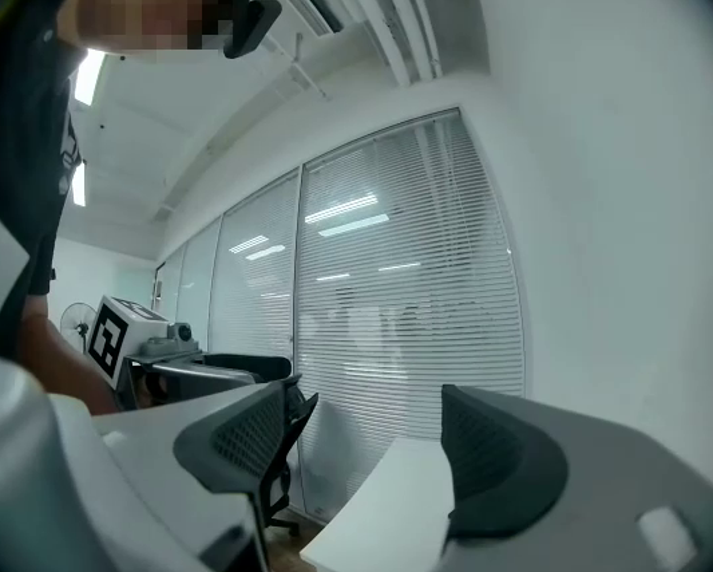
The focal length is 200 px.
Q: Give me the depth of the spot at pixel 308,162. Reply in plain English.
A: Approximately 1.35 m.
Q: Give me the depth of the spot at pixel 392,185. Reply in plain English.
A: Approximately 1.02 m.
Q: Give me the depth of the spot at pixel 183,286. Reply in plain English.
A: Approximately 2.16 m.
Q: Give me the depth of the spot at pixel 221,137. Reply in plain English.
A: Approximately 1.99 m.
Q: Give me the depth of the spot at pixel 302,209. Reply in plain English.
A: Approximately 1.30 m.
